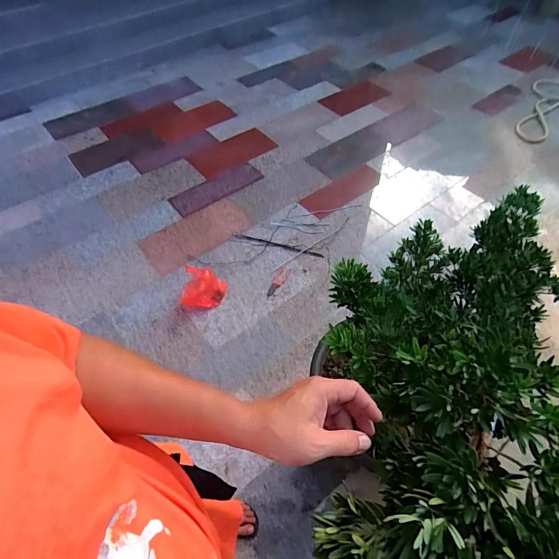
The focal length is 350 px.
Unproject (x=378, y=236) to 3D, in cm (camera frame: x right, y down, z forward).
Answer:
(55.1, -24.0, 194.4)

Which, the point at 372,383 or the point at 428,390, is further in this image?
the point at 372,383

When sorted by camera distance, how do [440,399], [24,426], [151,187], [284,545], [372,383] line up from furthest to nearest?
[151,187]
[284,545]
[372,383]
[440,399]
[24,426]

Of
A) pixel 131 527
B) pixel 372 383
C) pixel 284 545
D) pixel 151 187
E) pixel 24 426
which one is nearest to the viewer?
pixel 24 426

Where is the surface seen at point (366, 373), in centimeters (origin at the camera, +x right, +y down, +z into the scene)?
(12.9, 13.9, 51.7)

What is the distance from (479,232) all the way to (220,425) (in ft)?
2.803

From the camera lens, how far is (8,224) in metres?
1.843

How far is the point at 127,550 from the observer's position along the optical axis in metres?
0.237

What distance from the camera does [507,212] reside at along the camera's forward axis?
3.253 ft

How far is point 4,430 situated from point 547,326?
2029mm

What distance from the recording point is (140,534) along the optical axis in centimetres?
25.9

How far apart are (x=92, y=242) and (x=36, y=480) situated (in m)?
1.879

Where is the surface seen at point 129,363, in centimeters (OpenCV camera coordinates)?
(-16.6, 9.3, 38.8)

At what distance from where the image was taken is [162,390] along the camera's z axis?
374 millimetres

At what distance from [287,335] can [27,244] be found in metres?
1.443

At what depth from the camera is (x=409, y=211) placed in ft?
6.678

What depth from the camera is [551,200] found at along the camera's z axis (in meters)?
2.057

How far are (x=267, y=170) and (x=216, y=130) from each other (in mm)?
469

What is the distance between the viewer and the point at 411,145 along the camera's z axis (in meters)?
2.494

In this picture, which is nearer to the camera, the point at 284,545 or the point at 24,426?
the point at 24,426

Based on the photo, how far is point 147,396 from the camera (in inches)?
14.61

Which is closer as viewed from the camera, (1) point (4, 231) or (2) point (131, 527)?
(2) point (131, 527)

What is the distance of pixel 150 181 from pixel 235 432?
6.652ft
